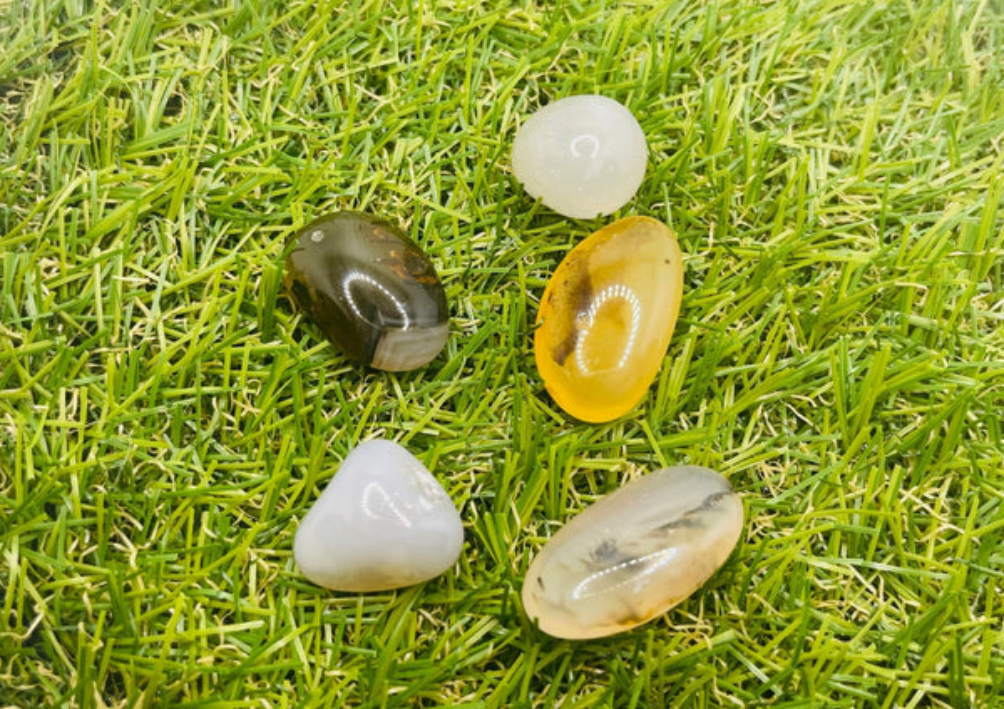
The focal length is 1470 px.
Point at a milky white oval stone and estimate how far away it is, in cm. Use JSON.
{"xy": [633, 554], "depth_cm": 21.1}
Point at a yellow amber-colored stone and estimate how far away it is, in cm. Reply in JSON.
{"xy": [609, 318], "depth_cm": 22.2}
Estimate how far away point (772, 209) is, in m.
0.240
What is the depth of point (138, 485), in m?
0.219
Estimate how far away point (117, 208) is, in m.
0.229
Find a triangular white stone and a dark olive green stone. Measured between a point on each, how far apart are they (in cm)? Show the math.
Triangular white stone: pixel (379, 524), depth: about 21.2 cm
Dark olive green stone: pixel (368, 290), depth: about 21.9 cm
Difference across the image: about 3.4 cm
Depth difference = 21.9 - 21.2 = 0.7 cm
Straight-line distance = sqrt(difference across the image^2 + depth difference^2) = sqrt(3.4^2 + 0.7^2) = 3.5 cm
